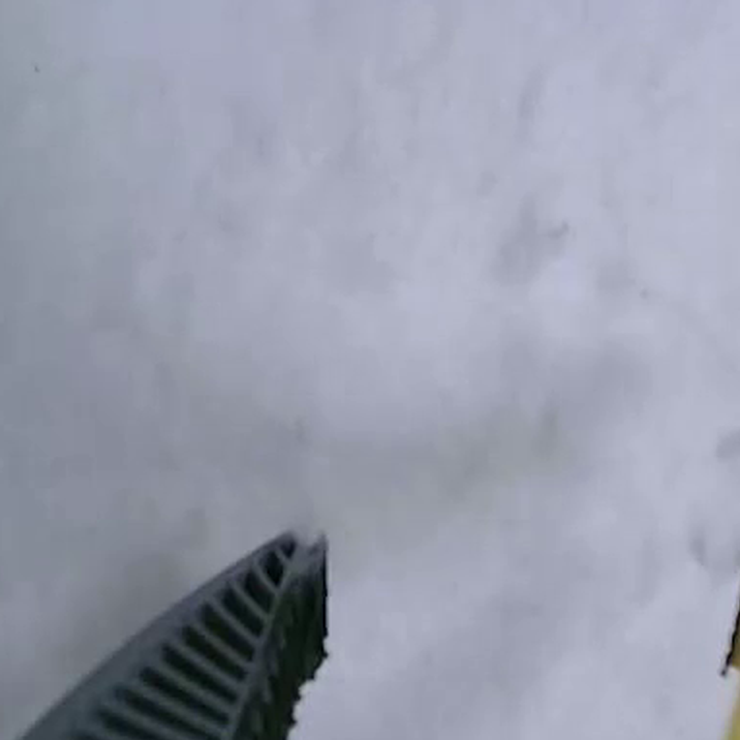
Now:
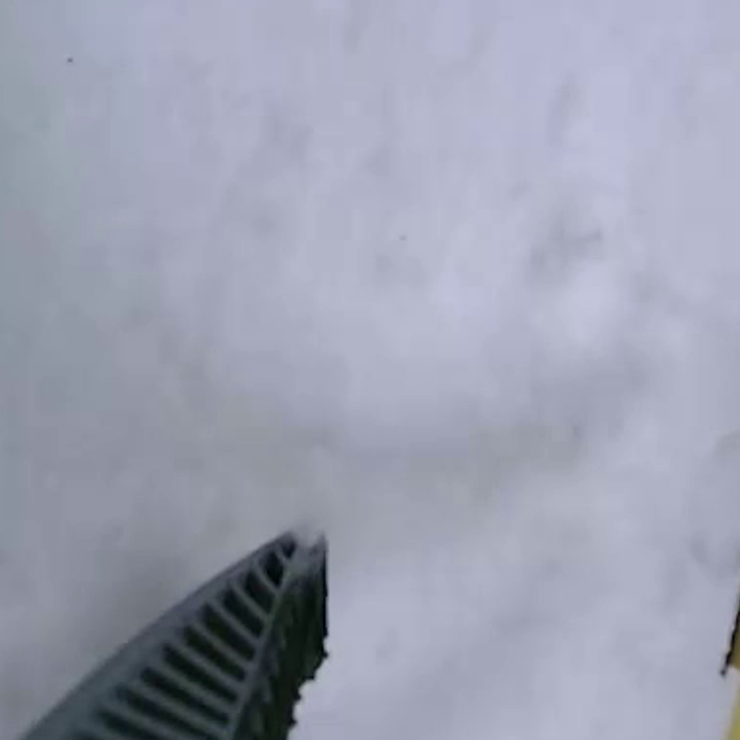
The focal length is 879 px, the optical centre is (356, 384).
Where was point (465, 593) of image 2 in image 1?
[451, 599]
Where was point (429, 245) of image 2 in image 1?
[402, 244]
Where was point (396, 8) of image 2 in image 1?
[360, 7]
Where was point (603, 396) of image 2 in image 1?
[583, 392]
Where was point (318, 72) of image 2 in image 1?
[283, 73]
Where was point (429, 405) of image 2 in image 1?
[407, 408]
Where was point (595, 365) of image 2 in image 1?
[574, 361]
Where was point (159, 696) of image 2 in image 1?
on the gripper
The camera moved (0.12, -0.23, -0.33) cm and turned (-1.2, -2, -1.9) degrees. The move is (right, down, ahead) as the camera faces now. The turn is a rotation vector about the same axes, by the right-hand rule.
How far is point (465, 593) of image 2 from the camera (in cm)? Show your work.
In image 1: (451, 599)
Lens distortion: small
Corrected for the turn = (451, 599) rotated by (1.2, 2, 1.9) degrees = (475, 584)
Disparity in x = 475 - 465 = 10 px
Pixels from centre = 475 - 356 = 119 px
Depth = (focal length * move right - pixels from centre * move ahead) / disparity = (879 * 0.12 - 119 * (-0.33)) / 10 = (105.48 - (-39.27)) / 10 = 144.75 / 10 = 14.5 cm
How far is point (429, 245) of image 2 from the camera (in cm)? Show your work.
In image 1: (402, 244)
Lens distortion: small
Corrected for the turn = (402, 244) rotated by (1.2, 2, 1.9) degrees = (438, 227)
Disparity in y = 227 - 245 = -18 px
Pixels from centre = 227 - 384 = -157 px
Depth = (focal length * move down - pixels from centre * move ahead) / disparity = (879 * (-0.23) - (-157) * (-0.33)) / (-18) = (-202.17 - 51.81) / (-18) = -253.98 / (-18) = 14.1 cm
